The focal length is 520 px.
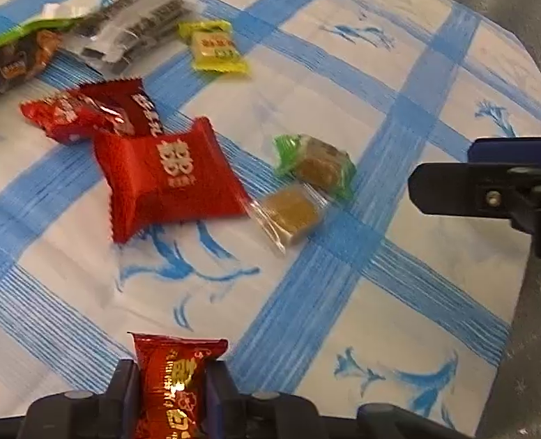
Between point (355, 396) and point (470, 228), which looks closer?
point (355, 396)

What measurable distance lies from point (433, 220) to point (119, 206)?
156 mm

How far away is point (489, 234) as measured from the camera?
0.26 metres

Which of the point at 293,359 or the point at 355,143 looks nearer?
the point at 293,359

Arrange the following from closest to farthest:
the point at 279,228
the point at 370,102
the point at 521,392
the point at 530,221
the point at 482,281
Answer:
1. the point at 530,221
2. the point at 279,228
3. the point at 482,281
4. the point at 370,102
5. the point at 521,392

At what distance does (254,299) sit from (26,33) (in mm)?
169

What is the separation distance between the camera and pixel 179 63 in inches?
10.86

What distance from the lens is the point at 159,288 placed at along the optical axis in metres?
0.20

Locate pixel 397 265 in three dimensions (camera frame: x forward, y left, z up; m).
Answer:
(0.234, -0.059, -0.021)

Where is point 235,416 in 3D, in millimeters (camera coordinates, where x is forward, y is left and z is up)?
(102, 6, -40)

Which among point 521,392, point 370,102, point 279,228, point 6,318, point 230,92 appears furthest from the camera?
point 521,392

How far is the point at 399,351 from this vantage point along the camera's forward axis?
0.21 metres

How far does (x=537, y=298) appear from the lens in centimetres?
71.1

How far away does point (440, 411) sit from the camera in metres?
0.20

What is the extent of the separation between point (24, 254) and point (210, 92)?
0.13 metres

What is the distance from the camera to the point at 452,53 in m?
0.37

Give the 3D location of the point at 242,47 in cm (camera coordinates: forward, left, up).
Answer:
(30.0, 1.4, 10.3)

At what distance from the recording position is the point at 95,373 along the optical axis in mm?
172

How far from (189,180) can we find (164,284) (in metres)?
0.04

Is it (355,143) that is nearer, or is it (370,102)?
(355,143)

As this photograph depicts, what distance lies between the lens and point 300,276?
216 millimetres

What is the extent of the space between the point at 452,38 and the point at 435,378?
0.29 metres

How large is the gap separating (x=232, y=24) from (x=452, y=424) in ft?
0.84
